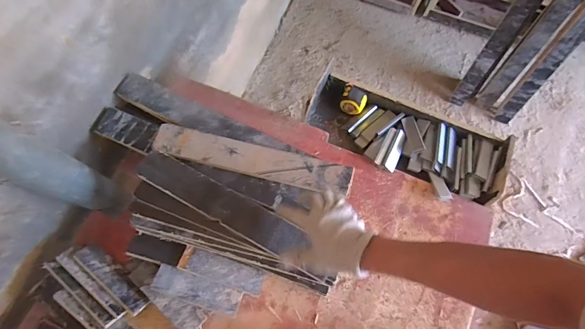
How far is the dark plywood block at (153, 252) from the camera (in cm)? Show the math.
Edge pixels: (129, 243), (181, 257)
Actual size: about 10.4 cm
Apparent size = sqrt((181 - 129)^2 + (257 - 243)^2) = 54 px
Focal length: about 350 px
Depth = focal length * actual size / apparent size = 350 * 10.4 / 54 = 67.4 cm
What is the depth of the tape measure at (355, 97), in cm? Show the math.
Edge pixels: (357, 87), (349, 115)
Actual size: about 6.7 cm
Apparent size = sqrt((357 - 349)^2 + (115 - 87)^2) = 29 px
Depth = focal length * actual size / apparent size = 350 * 6.7 / 29 = 80.9 cm
